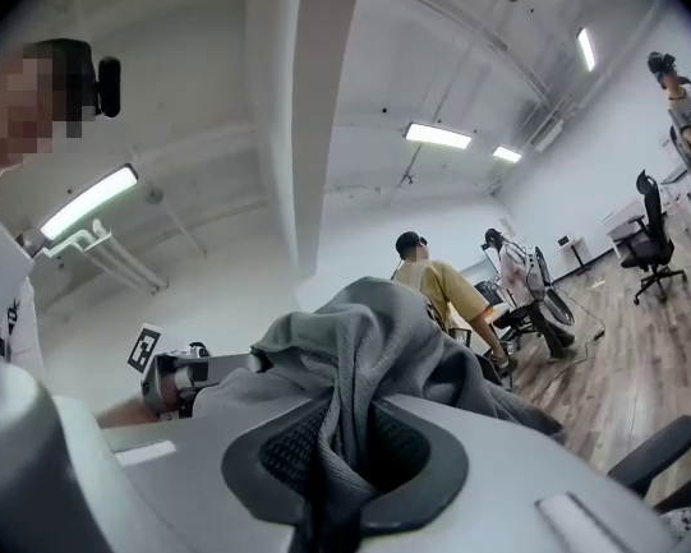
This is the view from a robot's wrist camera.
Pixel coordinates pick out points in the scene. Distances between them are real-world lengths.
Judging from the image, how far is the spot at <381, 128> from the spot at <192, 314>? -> about 3.53 m
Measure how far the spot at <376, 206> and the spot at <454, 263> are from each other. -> about 1.74 m
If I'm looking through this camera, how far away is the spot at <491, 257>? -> about 3.11 m
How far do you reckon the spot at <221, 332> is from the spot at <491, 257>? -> about 4.54 m
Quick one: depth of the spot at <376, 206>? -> about 3.36 m
